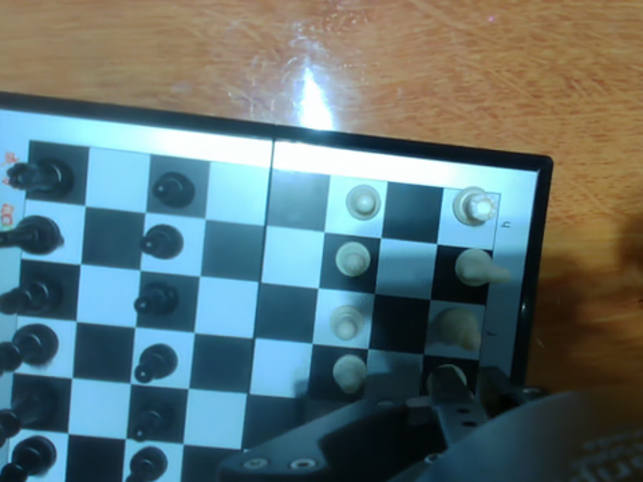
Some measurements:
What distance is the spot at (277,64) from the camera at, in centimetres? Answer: 24.5 centimetres
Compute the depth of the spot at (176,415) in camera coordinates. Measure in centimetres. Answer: 24.2 centimetres
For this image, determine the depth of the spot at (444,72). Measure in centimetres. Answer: 24.4 centimetres
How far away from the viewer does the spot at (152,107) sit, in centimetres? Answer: 24.8 centimetres
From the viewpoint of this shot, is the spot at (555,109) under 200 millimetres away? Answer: no
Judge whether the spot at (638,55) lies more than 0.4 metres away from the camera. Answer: no
